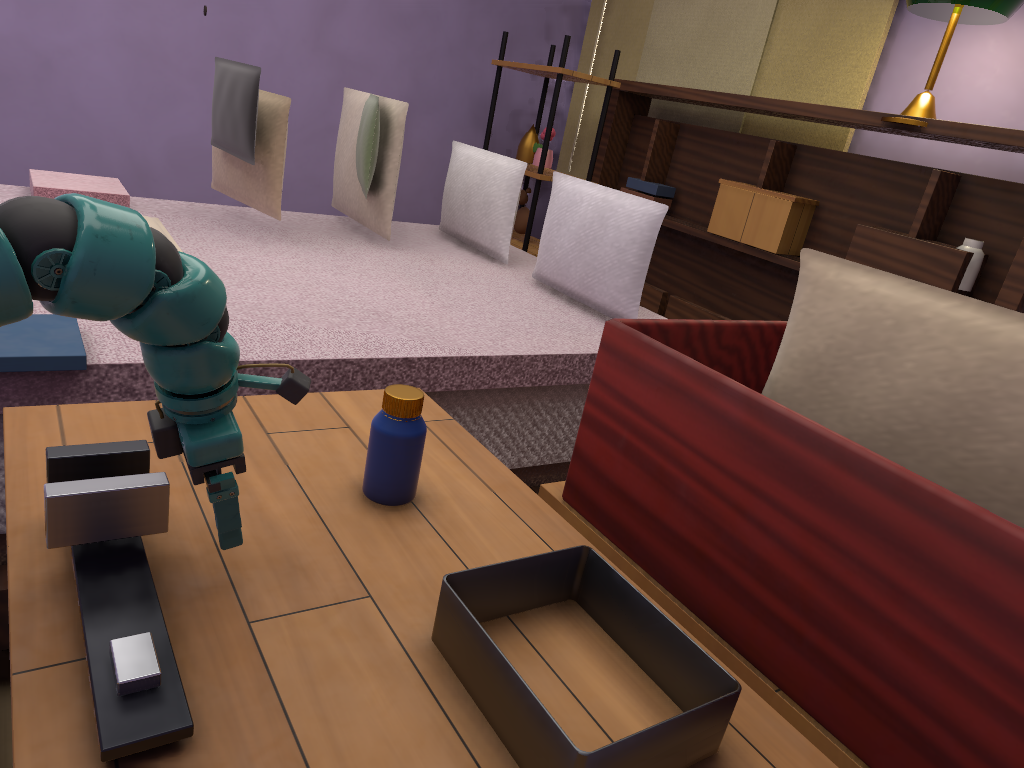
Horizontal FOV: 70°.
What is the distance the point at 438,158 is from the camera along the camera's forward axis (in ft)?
14.616

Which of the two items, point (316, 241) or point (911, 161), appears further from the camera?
point (911, 161)

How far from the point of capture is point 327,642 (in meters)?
0.668

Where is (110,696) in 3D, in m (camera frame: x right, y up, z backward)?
(-0.298, -0.232, -0.543)

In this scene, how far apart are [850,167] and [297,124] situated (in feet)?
9.041

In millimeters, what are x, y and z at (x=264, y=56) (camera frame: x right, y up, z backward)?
(-1258, 1665, -3724)

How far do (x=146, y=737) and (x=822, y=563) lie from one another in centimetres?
64.8

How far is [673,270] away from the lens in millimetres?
3800

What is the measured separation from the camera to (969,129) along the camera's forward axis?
246.1 cm

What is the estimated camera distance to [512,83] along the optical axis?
452.1 centimetres

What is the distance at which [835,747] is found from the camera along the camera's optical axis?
771 mm

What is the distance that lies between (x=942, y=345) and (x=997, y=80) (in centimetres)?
249.9

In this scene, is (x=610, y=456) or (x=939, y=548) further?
(x=610, y=456)

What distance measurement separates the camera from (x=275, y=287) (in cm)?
195.5

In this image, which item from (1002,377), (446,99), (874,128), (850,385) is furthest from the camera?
(446,99)

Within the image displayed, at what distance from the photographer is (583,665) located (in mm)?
705

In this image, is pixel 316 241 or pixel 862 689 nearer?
pixel 862 689

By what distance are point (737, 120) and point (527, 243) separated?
1.206 m

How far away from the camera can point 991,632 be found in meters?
0.647

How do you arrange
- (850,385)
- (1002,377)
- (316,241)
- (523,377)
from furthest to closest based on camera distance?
(316,241), (523,377), (850,385), (1002,377)

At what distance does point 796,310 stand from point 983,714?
63.0cm

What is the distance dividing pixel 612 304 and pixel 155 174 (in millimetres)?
2644

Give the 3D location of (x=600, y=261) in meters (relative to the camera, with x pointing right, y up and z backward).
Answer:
(0.275, 0.381, -2.276)
